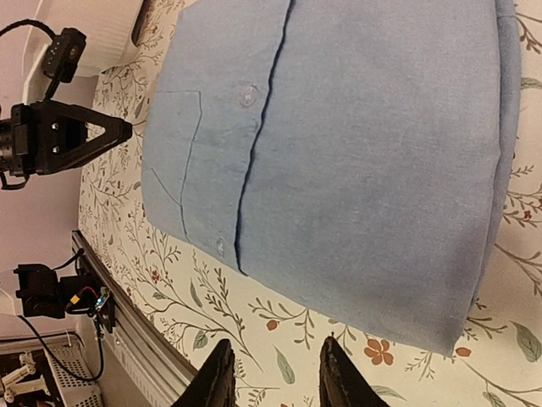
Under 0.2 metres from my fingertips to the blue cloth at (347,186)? Yes
